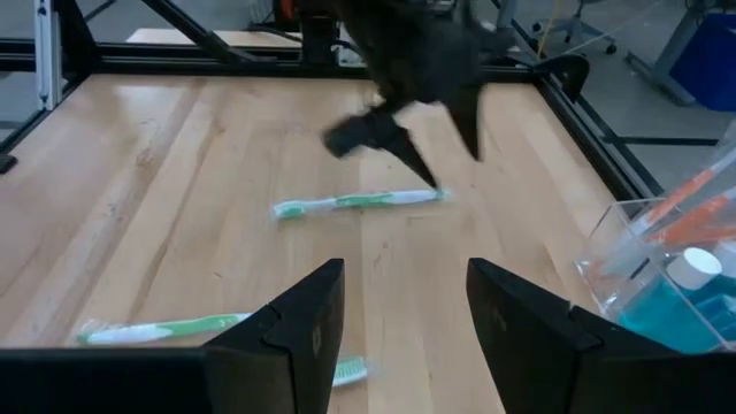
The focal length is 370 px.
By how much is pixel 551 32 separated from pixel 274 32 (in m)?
2.973

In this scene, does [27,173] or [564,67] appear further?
[564,67]

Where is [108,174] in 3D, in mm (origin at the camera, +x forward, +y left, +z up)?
(421, 299, 40)

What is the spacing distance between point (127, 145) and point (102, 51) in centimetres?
25.6

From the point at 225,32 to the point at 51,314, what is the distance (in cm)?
58.9

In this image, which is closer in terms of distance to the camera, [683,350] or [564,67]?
[683,350]

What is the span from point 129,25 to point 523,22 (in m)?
3.059

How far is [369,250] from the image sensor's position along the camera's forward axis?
1.193 feet

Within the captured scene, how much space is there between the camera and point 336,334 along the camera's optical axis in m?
0.090

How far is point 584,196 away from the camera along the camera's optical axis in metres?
0.434

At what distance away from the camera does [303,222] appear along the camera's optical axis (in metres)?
0.384

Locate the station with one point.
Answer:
[660,270]

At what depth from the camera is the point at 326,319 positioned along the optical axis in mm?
78

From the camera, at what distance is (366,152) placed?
1.555 feet

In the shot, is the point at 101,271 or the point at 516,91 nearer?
the point at 101,271

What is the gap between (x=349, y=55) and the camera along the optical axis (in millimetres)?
610

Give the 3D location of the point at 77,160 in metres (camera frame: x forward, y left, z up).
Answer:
(0.436, 0.347, 0.058)

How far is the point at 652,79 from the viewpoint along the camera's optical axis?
2.554 m
